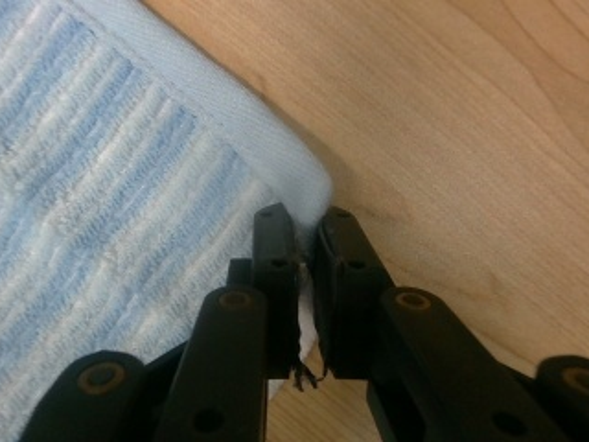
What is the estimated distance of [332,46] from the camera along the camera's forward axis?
11.0 centimetres

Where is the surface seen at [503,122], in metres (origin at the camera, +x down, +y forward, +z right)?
(-0.027, 0.116, 0.057)

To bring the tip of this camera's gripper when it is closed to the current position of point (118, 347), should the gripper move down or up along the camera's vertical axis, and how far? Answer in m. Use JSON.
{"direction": "down", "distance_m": 0.027}

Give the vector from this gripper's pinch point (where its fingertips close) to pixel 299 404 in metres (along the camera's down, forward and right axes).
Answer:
(0.048, 0.006, 0.002)

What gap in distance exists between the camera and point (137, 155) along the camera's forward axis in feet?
0.341

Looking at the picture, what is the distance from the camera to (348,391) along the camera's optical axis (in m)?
0.118

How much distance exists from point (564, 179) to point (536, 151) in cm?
1.1

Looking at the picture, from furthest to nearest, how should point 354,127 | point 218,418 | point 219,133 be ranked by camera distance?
point 354,127 > point 219,133 > point 218,418

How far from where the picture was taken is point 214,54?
4.22 inches

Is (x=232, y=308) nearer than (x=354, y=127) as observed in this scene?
Yes

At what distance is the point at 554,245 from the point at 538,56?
53 mm

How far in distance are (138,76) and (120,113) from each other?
0.012m

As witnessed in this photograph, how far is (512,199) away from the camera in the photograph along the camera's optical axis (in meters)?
0.118

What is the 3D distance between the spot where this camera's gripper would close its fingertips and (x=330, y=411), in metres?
0.051

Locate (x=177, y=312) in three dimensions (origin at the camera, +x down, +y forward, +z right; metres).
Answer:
(0.022, 0.095, -0.029)

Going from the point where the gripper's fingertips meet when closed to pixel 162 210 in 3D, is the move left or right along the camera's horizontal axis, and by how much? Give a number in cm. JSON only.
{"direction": "left", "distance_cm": 3.5}

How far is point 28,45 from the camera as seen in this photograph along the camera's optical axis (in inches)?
4.09

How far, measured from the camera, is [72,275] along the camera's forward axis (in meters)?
0.111

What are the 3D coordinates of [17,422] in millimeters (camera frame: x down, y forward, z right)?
(56, 105, -77)

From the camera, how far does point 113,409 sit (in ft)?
0.172

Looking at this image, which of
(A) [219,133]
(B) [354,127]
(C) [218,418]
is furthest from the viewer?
(B) [354,127]

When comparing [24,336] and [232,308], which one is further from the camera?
[24,336]

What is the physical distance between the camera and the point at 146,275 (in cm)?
11.2

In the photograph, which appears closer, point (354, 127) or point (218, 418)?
point (218, 418)

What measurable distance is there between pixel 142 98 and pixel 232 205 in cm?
4.3

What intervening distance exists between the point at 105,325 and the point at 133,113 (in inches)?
2.35

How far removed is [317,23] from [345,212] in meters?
0.052
